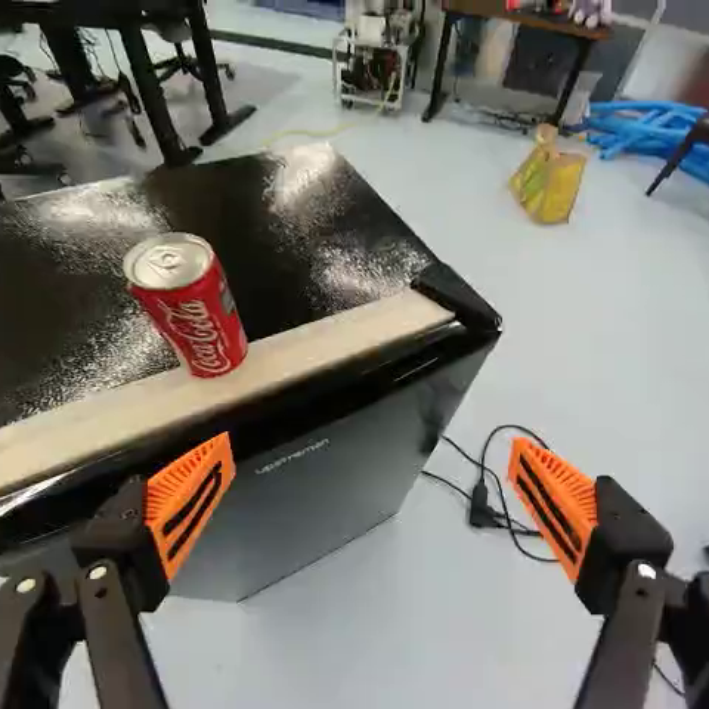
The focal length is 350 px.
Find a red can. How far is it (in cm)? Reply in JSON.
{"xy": [172, 269], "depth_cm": 23.4}
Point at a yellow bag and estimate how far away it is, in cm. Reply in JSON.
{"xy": [547, 180], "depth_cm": 178.4}
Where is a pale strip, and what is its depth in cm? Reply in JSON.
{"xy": [37, 446], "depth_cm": 25.9}
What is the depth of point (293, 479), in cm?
38.2
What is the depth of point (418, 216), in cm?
186.5
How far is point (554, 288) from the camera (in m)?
1.614
